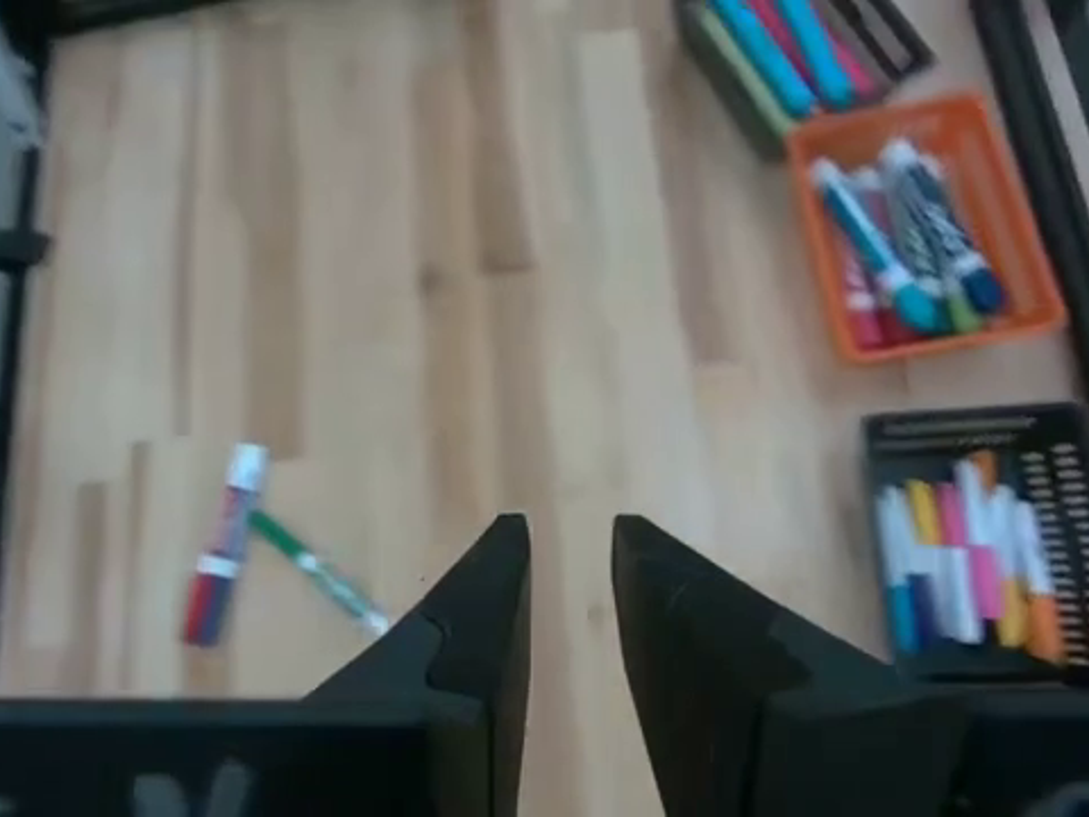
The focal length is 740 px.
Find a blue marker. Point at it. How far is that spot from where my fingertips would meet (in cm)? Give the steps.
Where the fingertips would meet: at (571, 537), depth ~ 10.9 cm
Blue marker: at (917, 309), depth ~ 42.8 cm
Forward = object depth - fingertip depth = 42.8 - 10.9 = 31.9 cm
Right of the fingertips ~ 23.3 cm
Down from the fingertips ~ -7.8 cm
Total distance = sqrt(forward**2 + right**2 + down**2) = sqrt(31.9**2 + 23.3**2 + (-7.8)**2) = 40.3 cm
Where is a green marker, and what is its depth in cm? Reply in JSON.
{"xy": [339, 588], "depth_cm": 47.4}
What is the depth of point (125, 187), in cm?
59.0
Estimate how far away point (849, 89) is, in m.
0.470
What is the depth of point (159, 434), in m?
0.530
